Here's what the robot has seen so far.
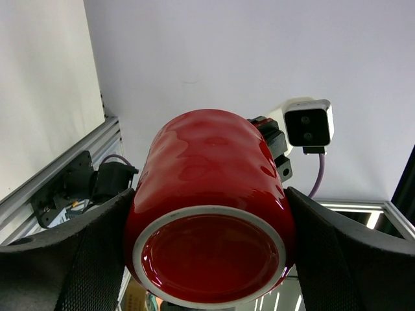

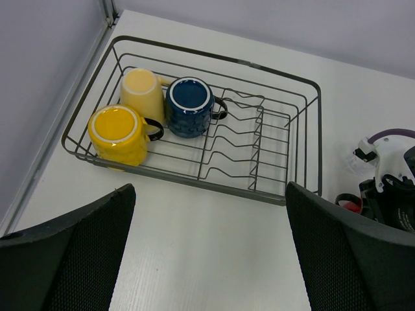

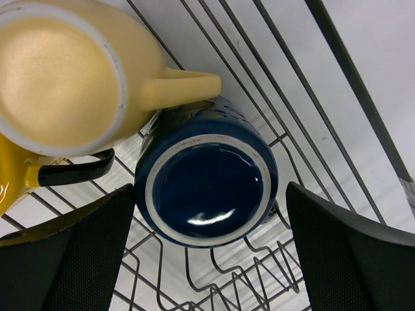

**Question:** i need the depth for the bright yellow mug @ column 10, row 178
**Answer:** approx. 123 mm

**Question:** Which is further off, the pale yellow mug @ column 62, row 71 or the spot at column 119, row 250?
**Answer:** the spot at column 119, row 250

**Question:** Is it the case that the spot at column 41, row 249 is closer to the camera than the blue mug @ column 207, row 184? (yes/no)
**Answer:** yes

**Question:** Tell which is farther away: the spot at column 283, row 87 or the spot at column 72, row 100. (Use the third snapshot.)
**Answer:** the spot at column 283, row 87

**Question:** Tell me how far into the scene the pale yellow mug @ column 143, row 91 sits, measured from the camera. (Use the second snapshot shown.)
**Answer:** approx. 410 mm

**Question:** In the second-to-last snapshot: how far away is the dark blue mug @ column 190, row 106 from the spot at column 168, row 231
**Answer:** approx. 222 mm

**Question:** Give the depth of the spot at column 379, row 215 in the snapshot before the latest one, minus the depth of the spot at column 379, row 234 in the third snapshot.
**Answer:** 292 mm

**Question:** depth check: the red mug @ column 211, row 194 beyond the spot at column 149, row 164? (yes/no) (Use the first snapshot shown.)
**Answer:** no

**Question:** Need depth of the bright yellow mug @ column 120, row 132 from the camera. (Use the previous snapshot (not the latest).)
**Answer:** approx. 391 mm

